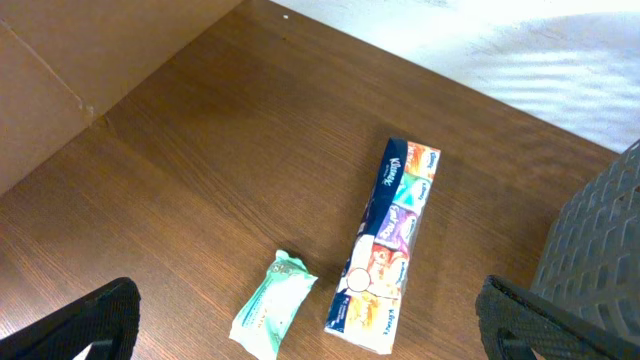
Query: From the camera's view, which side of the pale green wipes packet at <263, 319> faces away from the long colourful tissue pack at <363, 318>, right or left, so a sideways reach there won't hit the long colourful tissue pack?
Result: Left
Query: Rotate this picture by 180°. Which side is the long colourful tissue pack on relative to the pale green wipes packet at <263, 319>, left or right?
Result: Left
